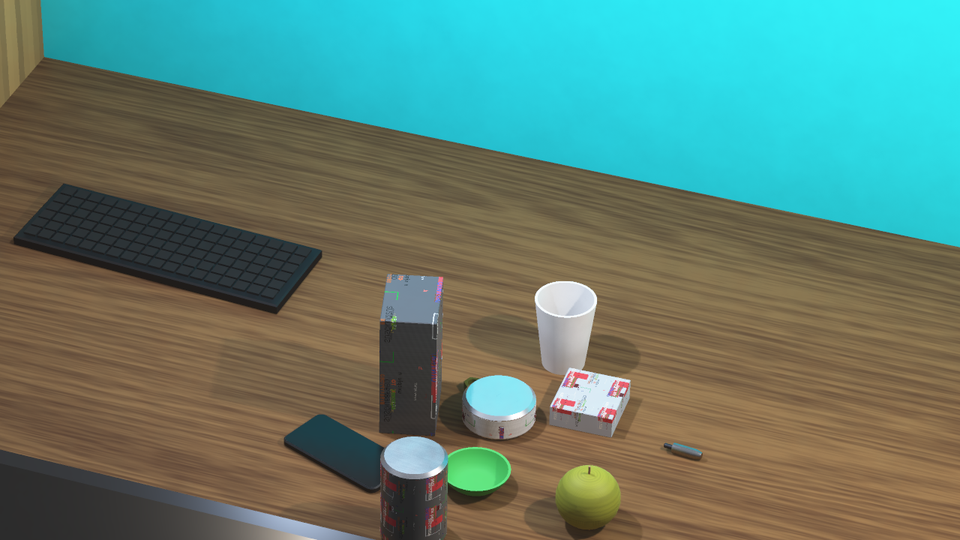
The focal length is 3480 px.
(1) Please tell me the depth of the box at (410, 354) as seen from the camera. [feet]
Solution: About 12.9ft
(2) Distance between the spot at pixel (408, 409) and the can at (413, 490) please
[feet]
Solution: About 0.7ft
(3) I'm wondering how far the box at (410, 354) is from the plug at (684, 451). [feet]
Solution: About 1.1ft
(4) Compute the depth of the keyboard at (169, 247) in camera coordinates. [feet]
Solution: About 14.0ft
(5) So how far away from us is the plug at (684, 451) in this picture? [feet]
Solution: About 13.0ft
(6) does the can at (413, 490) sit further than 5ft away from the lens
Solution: Yes
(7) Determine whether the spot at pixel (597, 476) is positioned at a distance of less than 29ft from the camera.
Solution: Yes
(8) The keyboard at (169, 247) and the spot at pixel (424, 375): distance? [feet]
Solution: About 1.5ft
